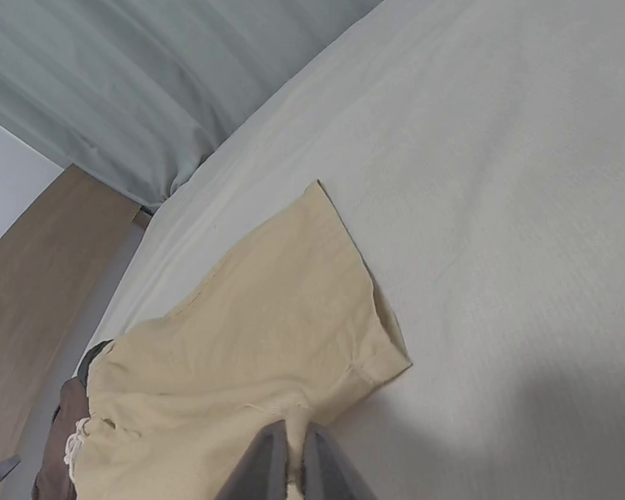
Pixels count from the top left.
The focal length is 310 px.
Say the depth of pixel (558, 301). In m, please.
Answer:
about 0.110 m
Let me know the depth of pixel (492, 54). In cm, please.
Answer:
about 24.4 cm
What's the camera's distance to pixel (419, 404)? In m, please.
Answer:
about 0.130 m
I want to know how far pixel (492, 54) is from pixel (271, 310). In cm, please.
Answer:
about 30.9 cm
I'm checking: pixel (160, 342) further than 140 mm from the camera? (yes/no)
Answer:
yes
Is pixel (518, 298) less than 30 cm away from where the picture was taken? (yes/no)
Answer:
yes
